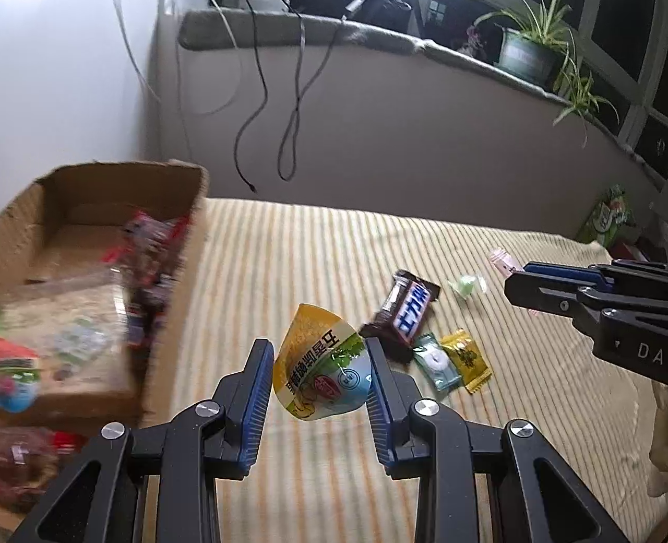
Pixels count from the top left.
Could you check which is nearer to the camera, the point at (348, 251) or the point at (393, 377)?

The point at (393, 377).

Identify the one closer to the camera: the point at (314, 526) or the point at (199, 443).

The point at (199, 443).

Is the point at (139, 232) in front of the point at (88, 299), as seen from the camera? Reply YES or NO.

NO.

What's the z-distance of the point at (474, 145) from the camera?

0.59 m.

